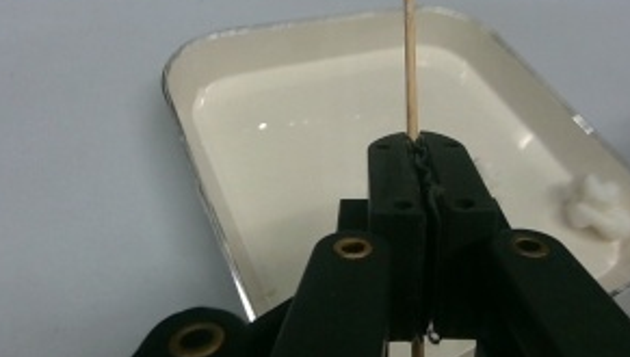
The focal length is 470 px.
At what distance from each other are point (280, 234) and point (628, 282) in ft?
0.386

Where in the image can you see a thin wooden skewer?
(408, 18)

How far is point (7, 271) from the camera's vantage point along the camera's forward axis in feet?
0.467

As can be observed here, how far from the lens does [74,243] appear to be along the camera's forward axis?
0.150 meters

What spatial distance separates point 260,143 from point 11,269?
8.4 cm

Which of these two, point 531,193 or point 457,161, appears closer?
point 457,161

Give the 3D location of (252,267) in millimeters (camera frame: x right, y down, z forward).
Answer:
(-19, 27, 148)

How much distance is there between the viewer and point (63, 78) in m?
0.190

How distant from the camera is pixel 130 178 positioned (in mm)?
165

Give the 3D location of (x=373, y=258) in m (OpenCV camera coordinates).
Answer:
(0.009, 0.012, 0.070)

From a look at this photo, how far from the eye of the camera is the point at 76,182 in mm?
163

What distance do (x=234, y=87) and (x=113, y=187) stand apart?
0.062 meters

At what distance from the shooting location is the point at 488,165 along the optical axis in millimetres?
185

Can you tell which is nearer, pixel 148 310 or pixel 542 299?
pixel 542 299

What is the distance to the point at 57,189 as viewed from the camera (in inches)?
6.31

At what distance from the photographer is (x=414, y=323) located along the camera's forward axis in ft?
0.260

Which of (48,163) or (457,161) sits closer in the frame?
(457,161)

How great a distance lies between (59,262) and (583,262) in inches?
6.75
